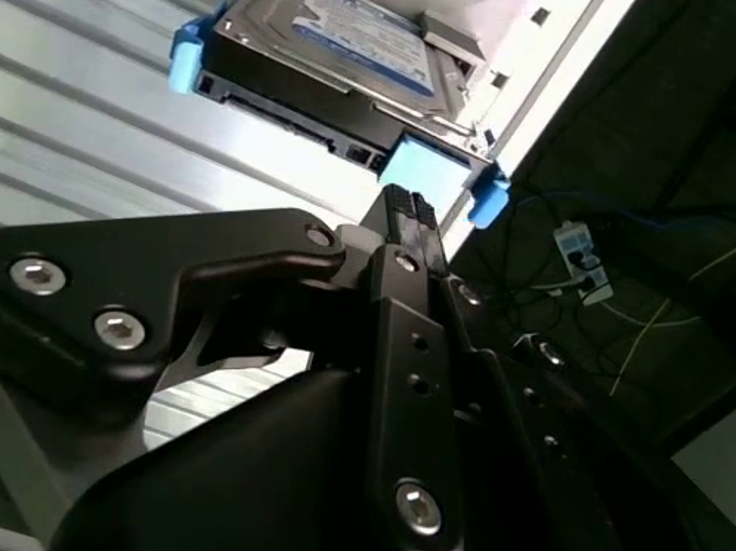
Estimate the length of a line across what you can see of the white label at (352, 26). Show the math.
Real span ≈ 5.9 cm
Opposite edges: (305, 3), (429, 65)
Span in the image = √((429 - 305)² + (65 - 3)²) = 139 px
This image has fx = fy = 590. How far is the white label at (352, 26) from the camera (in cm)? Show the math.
Depth = focal length · real span / span in the image = 590 · 5.9 / 139 = 25.0 cm
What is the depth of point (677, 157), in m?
1.24
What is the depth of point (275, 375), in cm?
48.2
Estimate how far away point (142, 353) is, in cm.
7.2
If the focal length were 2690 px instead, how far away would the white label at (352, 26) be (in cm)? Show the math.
Depth = focal length · real span / span in the image = 2690 · 5.9 / 139 = 114.2 cm
